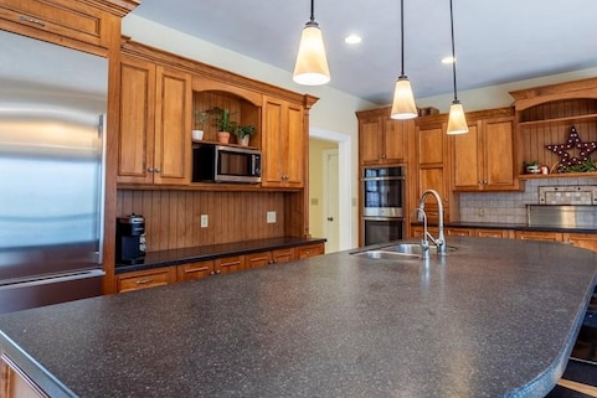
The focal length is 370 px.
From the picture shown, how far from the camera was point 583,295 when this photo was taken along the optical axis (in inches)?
44.1

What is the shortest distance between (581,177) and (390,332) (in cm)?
430

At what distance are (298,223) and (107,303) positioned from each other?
9.32 feet

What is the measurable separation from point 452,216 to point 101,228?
4.00m

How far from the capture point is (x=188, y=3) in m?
2.85

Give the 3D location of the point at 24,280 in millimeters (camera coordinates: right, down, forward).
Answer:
(-1372, 417, 1979)

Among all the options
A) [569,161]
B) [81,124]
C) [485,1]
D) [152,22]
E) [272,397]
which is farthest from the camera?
[569,161]

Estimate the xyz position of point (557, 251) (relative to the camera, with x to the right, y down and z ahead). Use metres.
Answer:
(1.56, 0.31, 2.08)

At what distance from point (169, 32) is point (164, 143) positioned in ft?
3.54

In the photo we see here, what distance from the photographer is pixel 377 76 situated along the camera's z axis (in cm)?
431

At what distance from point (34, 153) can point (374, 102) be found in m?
4.42

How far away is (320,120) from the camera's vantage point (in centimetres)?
467

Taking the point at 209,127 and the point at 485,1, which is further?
the point at 209,127

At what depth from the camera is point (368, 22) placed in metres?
3.03

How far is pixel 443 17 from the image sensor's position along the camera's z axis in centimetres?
291

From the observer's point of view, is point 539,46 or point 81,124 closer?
point 81,124

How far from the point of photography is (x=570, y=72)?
403 cm

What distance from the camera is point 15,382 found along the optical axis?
43.2 inches

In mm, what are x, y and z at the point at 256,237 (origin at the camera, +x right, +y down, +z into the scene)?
(-425, 407, 3890)

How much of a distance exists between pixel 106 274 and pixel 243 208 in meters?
1.64

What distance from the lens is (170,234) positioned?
3.19m

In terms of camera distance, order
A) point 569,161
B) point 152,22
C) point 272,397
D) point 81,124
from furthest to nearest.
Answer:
point 569,161, point 152,22, point 81,124, point 272,397

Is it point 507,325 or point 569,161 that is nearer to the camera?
point 507,325
